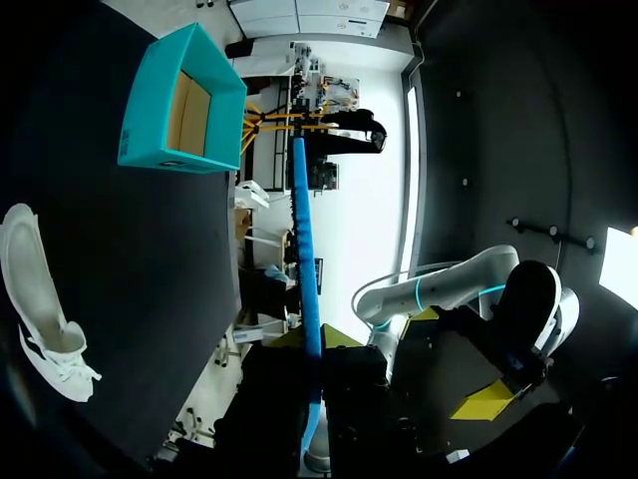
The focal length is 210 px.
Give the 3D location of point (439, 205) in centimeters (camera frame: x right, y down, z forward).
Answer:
(179.6, -58.3, 269.9)

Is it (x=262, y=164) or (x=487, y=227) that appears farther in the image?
(x=262, y=164)

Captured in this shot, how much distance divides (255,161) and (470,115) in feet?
10.873

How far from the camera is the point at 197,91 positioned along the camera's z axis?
43.7 centimetres

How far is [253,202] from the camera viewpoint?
262.0 centimetres

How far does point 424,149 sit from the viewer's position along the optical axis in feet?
8.236

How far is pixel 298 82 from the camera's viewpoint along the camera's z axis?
224.9cm

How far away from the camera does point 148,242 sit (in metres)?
0.368

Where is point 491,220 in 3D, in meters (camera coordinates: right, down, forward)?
(2.175, -0.306, 1.943)

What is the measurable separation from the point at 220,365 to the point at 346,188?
2.993 m

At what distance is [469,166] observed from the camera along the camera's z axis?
228.5 cm

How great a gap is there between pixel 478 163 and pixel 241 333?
13.460 feet

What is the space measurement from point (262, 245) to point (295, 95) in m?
2.277

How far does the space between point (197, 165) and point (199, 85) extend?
313mm

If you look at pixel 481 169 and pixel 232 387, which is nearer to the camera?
pixel 481 169

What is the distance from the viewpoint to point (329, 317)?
3.519 meters

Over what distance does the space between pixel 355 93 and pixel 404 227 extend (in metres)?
2.307

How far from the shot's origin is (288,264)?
2.853 metres

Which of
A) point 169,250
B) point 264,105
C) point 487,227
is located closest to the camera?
point 169,250

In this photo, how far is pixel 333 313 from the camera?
3.501 meters

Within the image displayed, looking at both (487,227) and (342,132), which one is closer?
(487,227)

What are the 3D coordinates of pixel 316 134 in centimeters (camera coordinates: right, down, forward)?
(-0.8, -119.4, 206.2)

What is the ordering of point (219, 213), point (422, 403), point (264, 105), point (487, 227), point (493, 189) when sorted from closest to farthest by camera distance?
point (219, 213) < point (493, 189) < point (487, 227) < point (264, 105) < point (422, 403)
